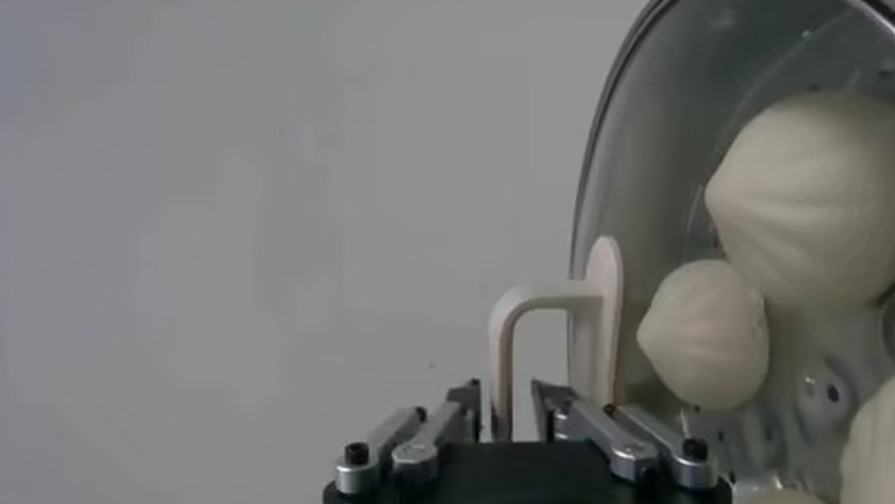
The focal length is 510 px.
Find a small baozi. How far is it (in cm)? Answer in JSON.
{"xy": [703, 333], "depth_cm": 23.9}
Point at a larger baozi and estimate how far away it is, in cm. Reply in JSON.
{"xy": [822, 196], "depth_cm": 15.6}
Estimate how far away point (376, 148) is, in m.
0.47
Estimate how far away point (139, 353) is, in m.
0.49
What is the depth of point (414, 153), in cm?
47.6
